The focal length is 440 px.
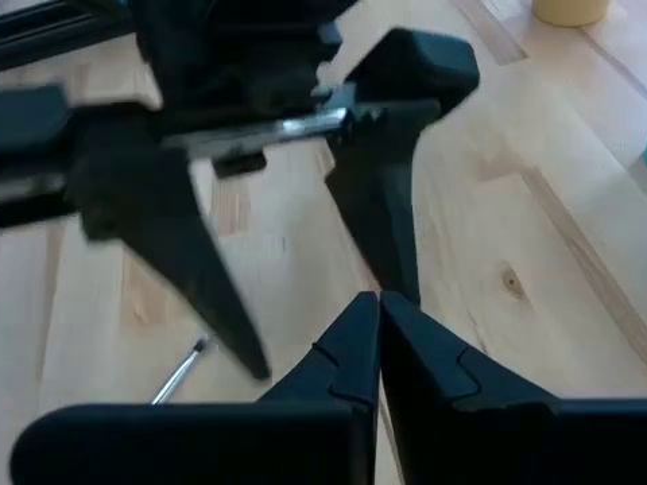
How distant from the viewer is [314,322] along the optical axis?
0.765 ft

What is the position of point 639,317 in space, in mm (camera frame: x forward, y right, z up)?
(200, 151, -36)

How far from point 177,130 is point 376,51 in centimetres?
9.0

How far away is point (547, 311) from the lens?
0.211 m

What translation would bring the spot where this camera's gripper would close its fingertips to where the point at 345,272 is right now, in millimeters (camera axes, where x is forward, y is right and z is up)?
(137, -3, 1)

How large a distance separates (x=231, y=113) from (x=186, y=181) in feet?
0.114

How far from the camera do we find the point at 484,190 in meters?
0.257

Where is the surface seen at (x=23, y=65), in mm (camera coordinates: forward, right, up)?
(445, -298, 176)

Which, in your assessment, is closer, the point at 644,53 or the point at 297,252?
the point at 297,252

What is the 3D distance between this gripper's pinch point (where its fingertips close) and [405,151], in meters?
0.087

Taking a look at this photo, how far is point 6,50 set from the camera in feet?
1.426

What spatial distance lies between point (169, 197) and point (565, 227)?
0.205 meters

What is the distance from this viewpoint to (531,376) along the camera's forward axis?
197 millimetres

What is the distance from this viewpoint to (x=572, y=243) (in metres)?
0.228

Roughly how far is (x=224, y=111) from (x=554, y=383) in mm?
182

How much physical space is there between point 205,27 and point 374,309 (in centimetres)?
10.7

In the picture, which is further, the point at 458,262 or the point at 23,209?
the point at 458,262

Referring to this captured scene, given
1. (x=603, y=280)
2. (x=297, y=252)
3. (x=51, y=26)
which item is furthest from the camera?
(x=51, y=26)

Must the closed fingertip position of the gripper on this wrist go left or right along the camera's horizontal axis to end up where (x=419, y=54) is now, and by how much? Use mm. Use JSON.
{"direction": "right", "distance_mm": 22}

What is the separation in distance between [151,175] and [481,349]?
0.164 m

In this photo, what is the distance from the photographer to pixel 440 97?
0.588 feet

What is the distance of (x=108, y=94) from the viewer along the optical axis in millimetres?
388

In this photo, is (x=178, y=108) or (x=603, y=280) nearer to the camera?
(x=178, y=108)

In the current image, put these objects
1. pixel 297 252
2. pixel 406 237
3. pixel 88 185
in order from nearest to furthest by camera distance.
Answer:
pixel 88 185, pixel 406 237, pixel 297 252

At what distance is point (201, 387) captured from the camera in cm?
22.6

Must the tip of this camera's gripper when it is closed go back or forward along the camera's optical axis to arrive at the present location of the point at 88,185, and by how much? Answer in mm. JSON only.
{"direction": "forward", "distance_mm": 22}

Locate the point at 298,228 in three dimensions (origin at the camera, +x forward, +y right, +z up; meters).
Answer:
(0.269, -0.015, 0.009)
